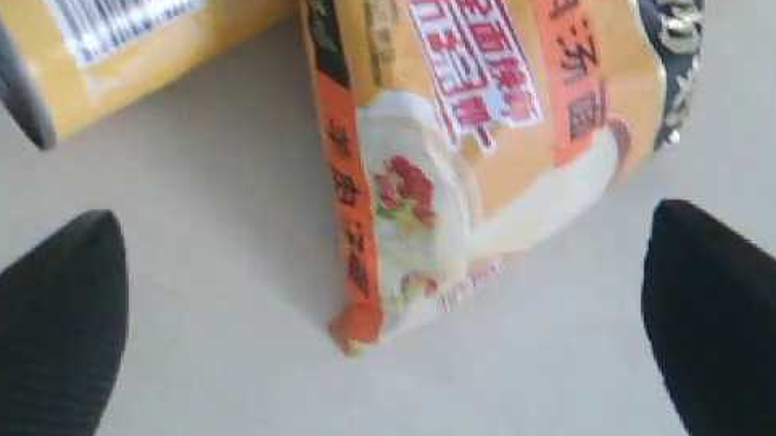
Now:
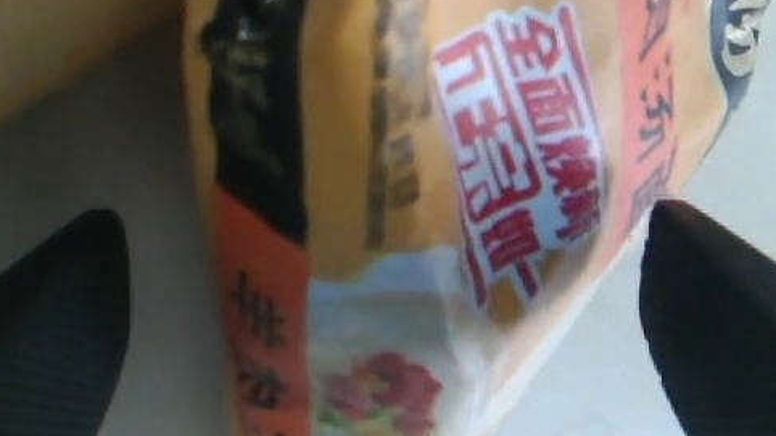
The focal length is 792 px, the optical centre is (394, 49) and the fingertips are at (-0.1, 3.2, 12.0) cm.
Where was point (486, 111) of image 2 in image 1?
[448, 36]
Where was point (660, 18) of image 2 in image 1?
out of view
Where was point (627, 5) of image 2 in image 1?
out of view
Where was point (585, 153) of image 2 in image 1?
[516, 68]
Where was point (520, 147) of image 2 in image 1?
[473, 59]
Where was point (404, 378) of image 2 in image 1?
[411, 176]
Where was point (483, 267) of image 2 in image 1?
[454, 123]
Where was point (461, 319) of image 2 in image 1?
[436, 142]
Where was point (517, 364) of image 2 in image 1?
[497, 204]
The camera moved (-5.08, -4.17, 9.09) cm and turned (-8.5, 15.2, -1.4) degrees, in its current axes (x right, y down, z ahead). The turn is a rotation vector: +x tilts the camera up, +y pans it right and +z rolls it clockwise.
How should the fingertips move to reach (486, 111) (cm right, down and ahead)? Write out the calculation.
Same point in image 1: (448, 36)
Lens distortion: small
Without the rotation = (448, 36) rotated by (8.5, -15.2, 1.4) degrees = (236, -86)
Shift in x = 236 - 486 = -250 px
Pixels from centre = 236 - 394 = -158 px
Depth = (focal length * move right - pixels from centre * move ahead) / shift = (792 * (-5.08) - (-158) * 9.09) / (-250) = (-4023.36 - (-1436.22)) / (-250) = -2587.14 / (-250) = 10.3 cm
Right of the camera = (x - centre x) * depth / focal length = (486 - 394) * 10.3 / 792 = 1.2 cm
Down from the camera = (y - centre y) * depth / focal length = (111 - 49) * 10.3 / 792 = 0.8 cm
Offset = (right, down, depth) - fingertips = (1.2, 0.8, 10.3) - (-0.1, 3.2, 12.0) = (1.3, -2.4, -1.7) cm
Between the fingers? no
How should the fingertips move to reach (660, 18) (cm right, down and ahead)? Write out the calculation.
Same point in image 1: out of view, so can't triangulate
Depth: about 12.5 cm
Right of the camera = (x - centre x) * depth / focal length = (660 - 394) * 12.5 / 792 = 4.2 cm
Down from the camera = (y - centre y) * depth / focal length = (18 - 49) * 12.5 / 792 = -0.5 cm
Offset = (right, down, depth) - fingertips = (4.2, -0.5, 12.5) - (-0.1, 3.2, 12.0) = (4.3, -3.7, 0.5) cm
Between the fingers? no
